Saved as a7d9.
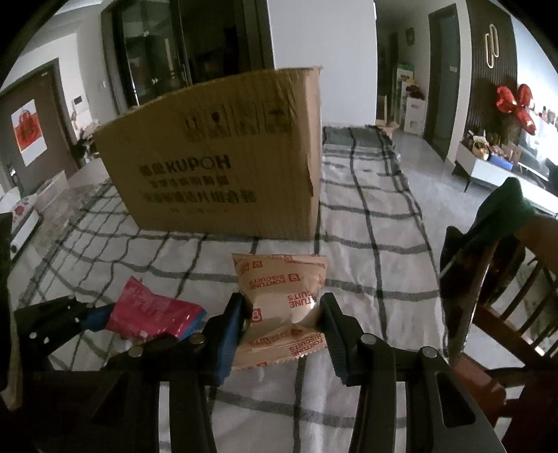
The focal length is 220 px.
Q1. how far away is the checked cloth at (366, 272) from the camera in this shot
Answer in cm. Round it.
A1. 17 centimetres

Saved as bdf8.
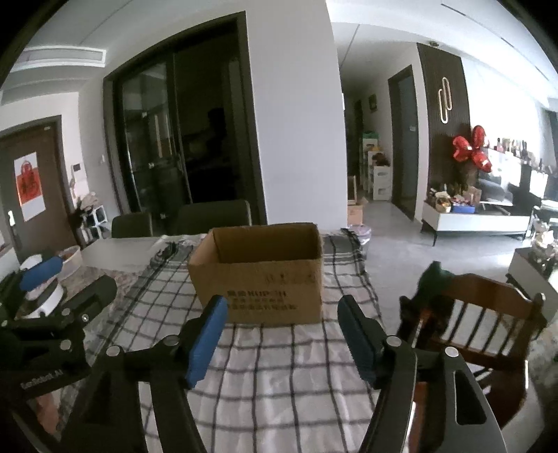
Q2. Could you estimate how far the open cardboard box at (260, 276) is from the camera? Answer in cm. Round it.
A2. 34 centimetres

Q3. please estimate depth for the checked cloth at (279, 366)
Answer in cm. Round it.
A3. 31 centimetres

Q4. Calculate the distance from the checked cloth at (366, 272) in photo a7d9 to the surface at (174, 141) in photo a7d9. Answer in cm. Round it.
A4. 19 centimetres

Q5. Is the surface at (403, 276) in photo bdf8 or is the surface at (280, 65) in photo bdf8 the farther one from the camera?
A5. The surface at (403, 276) in photo bdf8

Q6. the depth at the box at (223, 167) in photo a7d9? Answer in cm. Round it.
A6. 16 centimetres

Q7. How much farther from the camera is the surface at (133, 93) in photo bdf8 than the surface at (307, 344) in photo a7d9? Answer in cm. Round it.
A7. 119 centimetres

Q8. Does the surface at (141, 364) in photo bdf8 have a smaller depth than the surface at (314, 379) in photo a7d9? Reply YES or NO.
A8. YES

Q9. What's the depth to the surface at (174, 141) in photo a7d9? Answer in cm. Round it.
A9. 14 centimetres

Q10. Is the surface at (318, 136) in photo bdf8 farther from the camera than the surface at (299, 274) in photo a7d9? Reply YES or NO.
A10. YES

